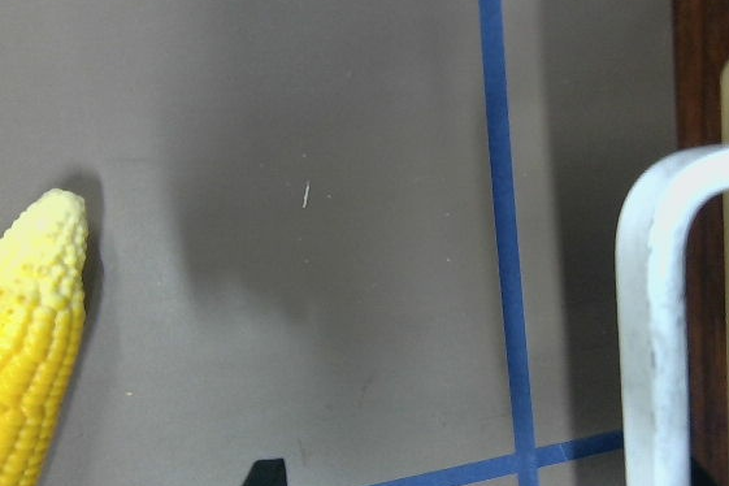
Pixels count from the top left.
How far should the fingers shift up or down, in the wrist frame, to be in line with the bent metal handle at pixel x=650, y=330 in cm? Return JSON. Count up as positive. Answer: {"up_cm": 4.4}
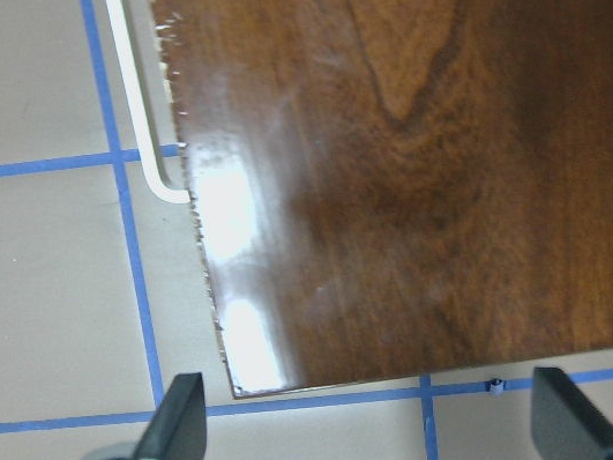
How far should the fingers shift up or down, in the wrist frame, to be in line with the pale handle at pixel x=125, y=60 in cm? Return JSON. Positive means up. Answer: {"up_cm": 11.2}
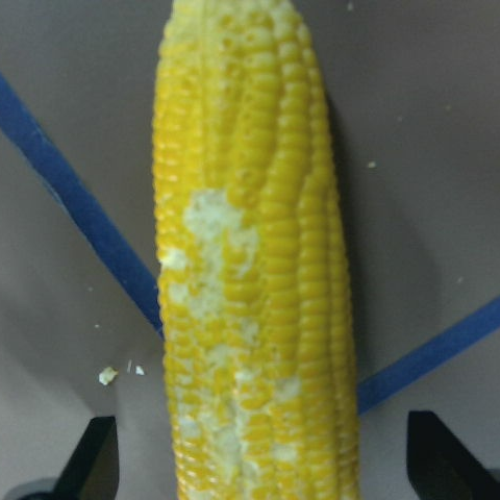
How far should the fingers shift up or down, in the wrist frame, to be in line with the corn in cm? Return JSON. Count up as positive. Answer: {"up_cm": 6.1}
